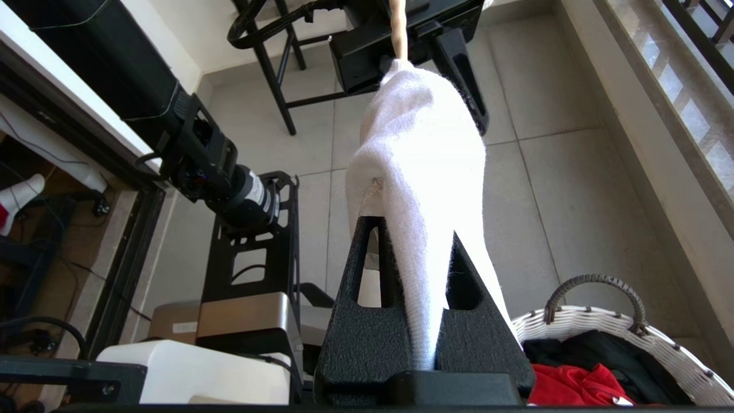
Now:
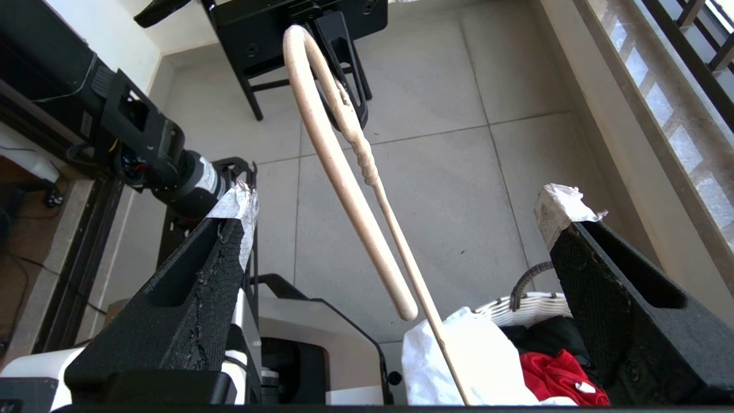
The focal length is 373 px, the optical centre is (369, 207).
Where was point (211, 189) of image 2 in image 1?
[258, 201]
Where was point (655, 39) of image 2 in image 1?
[689, 55]
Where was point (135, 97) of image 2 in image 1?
[201, 117]
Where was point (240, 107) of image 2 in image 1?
[274, 122]
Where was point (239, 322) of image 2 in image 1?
[284, 326]
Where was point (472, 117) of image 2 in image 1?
[501, 133]
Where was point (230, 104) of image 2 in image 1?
[264, 119]
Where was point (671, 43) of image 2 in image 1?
[707, 60]
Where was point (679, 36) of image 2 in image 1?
[715, 53]
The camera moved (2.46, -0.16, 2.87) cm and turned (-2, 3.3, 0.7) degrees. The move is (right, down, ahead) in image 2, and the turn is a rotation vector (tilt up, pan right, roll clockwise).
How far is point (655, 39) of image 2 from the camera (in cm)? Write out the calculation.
In image 1: (689, 55)
Lens distortion: small
With the camera's turn undone = (689, 55) rotated by (2, -3.3, -0.7) degrees = (656, 43)
Disparity in y = 43 - 39 = 4 px, too small to triangulate
Depth ≈ 82.7 cm
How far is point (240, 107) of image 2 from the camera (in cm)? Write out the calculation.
In image 1: (274, 122)
Lens distortion: small
With the camera's turn undone = (274, 122) rotated by (2, -3.3, -0.7) degrees = (249, 108)
Disparity in x = 249 - 240 = 9 px, too small to triangulate
Depth ≈ 143.7 cm
